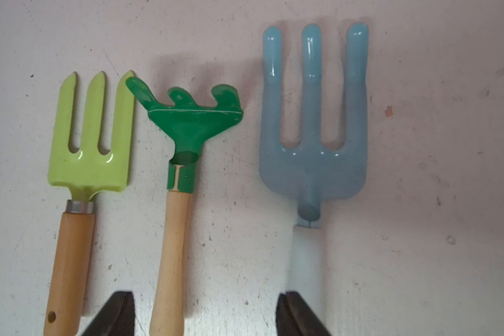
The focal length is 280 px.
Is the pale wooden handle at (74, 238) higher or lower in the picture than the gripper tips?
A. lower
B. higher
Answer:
B
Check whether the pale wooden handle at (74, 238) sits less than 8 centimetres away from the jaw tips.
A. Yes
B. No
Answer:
B
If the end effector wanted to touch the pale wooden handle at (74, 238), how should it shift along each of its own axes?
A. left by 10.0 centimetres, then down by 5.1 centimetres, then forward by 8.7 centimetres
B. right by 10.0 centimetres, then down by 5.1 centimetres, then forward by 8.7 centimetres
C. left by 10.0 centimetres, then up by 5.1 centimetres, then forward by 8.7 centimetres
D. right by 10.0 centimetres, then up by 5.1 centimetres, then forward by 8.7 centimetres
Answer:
A
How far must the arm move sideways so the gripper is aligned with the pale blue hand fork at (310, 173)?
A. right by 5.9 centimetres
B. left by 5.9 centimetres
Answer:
A
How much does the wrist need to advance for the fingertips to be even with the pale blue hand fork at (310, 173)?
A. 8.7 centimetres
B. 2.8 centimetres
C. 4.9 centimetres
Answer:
A
